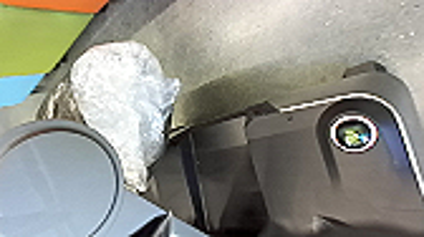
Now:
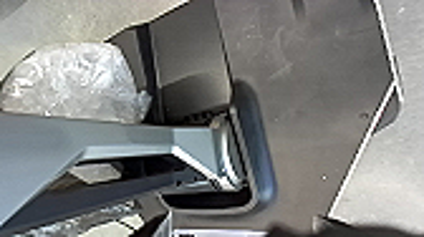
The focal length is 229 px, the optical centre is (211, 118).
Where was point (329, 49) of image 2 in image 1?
[368, 219]
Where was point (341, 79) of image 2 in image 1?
out of view
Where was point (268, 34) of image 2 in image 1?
[302, 187]
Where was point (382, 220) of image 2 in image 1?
out of view
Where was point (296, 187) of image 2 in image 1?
out of view
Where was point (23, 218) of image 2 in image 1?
out of view
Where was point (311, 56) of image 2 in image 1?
[349, 221]
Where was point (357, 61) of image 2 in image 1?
out of view
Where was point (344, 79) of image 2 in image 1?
out of view
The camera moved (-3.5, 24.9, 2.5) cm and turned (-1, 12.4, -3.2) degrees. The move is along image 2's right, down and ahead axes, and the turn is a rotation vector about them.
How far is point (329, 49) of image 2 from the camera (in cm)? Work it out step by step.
Match in image 1: (368, 219)
Lens distortion: small
With the camera's turn undone = (368, 219) rotated by (1, -12.4, 3.2) degrees = (298, 210)
Shift in y = 210 - 49 = 161 px
Pixels from centre = 210 - 118 = 92 px
Depth = (focal length * move down - pixels from centre * move ahead) / shift = (229 * 24.9 - 92 * 2.5) / 161 = (5702.1 - 230) / 161 = 5472.1 / 161 = 34.0 cm
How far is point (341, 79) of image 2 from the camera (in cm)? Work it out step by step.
Match in image 1: out of view, so can't triangulate
Depth ~ 33.1 cm
